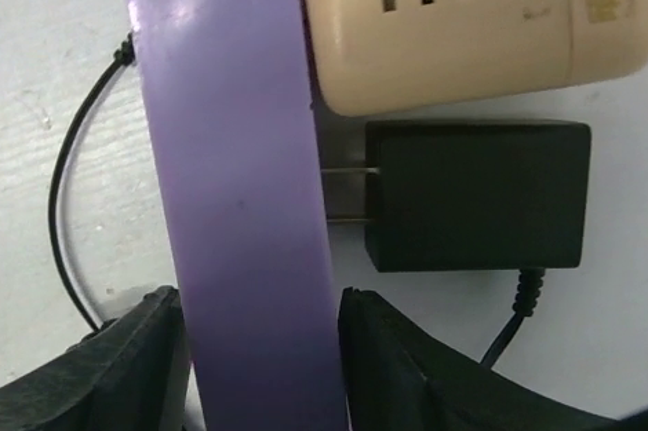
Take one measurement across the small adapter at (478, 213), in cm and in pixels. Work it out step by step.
Physical span ≈ 3.5 cm
Opposite edges: (477, 123), (479, 269)
Apparent span = √((479 - 477)² + (269 - 123)²) = 146 px
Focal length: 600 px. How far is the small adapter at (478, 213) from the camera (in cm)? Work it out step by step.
Depth = focal length · physical span / apparent span = 600 · 3.5 / 146 = 14.4 cm
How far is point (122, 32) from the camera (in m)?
0.16
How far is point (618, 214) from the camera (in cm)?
16.2
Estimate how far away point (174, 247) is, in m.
0.12
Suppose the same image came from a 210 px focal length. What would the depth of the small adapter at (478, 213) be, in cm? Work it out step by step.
Depth = focal length · physical span / apparent span = 210 · 3.5 / 146 = 5.0 cm
